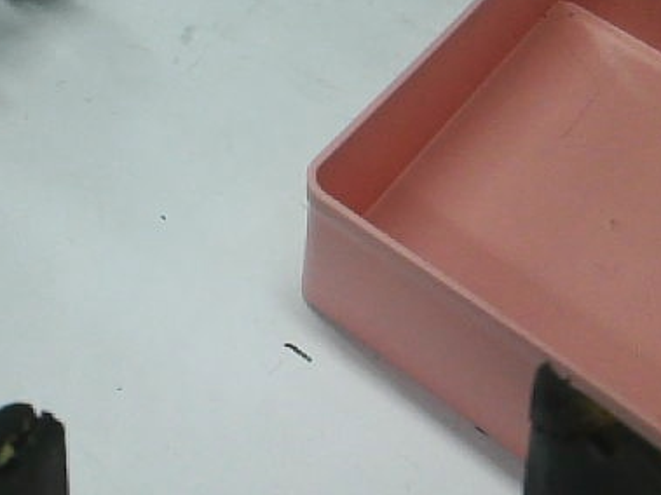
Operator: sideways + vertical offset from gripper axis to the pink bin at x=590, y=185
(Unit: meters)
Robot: It's 0.176 meters to the right and 0.081 meters down in the gripper's frame.
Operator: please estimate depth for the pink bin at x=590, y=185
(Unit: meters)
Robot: It's about 0.495 meters away.
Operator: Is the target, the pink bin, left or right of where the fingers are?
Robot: Right for the pink bin.
